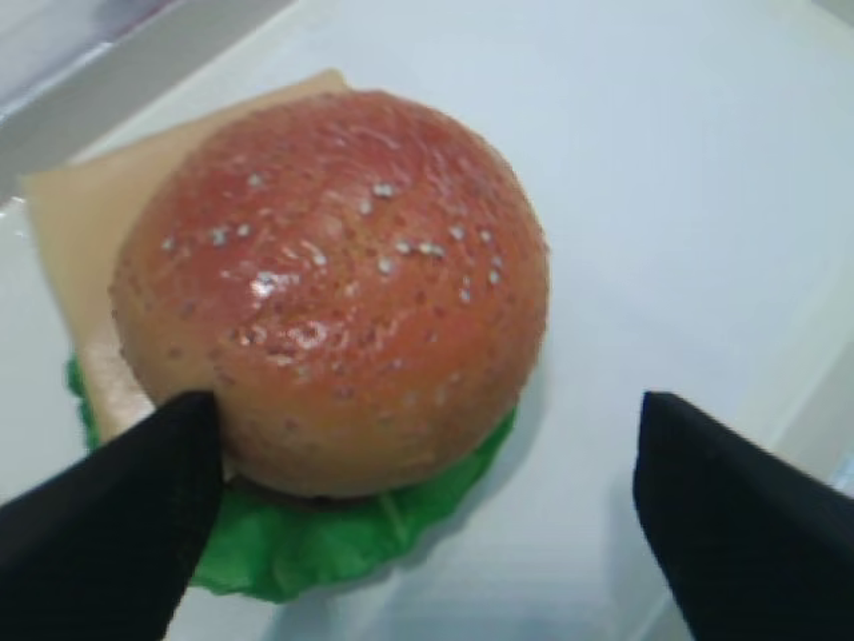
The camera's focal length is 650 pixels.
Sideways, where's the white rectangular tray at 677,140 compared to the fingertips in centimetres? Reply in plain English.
About 8.9 centimeters to the right.
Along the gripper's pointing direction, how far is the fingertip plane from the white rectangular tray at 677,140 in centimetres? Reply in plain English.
About 13.4 centimeters.
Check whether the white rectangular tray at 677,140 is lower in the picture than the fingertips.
No.
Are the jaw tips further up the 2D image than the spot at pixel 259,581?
Yes.
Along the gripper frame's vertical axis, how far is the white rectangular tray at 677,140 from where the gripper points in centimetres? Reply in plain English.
The white rectangular tray at 677,140 is 3.5 centimeters up.
